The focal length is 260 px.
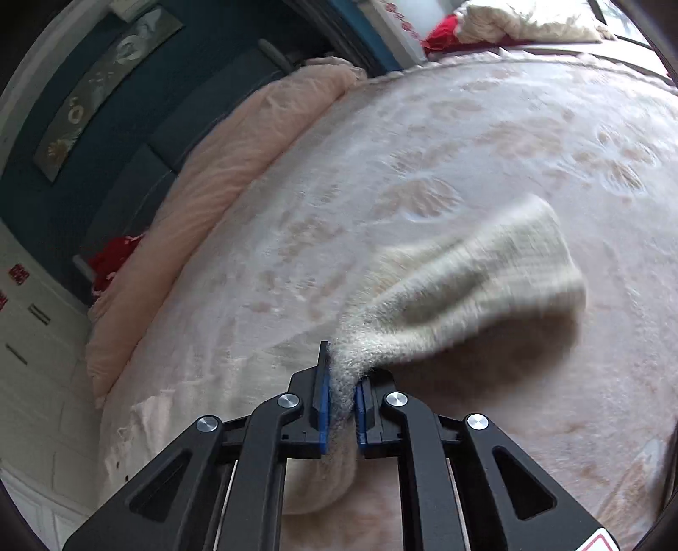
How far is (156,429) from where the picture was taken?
0.24 meters

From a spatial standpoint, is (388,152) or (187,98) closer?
(388,152)

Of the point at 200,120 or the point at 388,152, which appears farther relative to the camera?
the point at 200,120

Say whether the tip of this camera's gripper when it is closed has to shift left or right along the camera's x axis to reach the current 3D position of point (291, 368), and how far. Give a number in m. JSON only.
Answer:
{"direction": "left", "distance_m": 0.036}

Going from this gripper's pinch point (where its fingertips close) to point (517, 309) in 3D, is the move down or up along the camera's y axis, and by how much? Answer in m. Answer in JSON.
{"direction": "up", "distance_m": 0.027}

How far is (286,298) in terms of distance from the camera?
242 millimetres

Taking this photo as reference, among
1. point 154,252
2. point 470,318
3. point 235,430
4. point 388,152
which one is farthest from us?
point 154,252

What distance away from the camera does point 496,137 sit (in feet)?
0.64

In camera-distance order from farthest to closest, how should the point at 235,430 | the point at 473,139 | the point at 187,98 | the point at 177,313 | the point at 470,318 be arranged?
the point at 187,98 > the point at 177,313 > the point at 473,139 > the point at 470,318 > the point at 235,430

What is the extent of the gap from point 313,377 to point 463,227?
0.453 feet

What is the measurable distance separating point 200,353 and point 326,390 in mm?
275

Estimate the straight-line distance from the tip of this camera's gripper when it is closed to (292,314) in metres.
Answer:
0.10

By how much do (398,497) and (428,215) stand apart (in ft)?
0.62

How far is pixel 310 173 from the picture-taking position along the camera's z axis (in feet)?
1.45

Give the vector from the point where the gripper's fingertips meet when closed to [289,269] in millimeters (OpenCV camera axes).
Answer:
(-54, -53, 141)

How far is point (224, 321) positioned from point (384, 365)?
26.2 centimetres

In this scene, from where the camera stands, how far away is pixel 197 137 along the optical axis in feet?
4.05

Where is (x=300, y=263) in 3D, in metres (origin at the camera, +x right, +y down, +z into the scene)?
(-0.041, -0.022, 0.265)

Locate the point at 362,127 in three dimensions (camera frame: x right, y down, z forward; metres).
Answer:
(0.041, -0.305, 0.447)

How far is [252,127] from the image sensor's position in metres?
0.82

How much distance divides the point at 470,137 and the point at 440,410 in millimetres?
258

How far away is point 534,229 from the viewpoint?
91 millimetres

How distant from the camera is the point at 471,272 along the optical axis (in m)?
0.09

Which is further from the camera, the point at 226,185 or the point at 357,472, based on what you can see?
the point at 226,185

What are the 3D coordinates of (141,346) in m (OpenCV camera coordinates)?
(-0.610, 0.188, 0.625)

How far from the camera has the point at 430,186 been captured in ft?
0.69

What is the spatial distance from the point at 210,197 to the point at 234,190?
0.08m
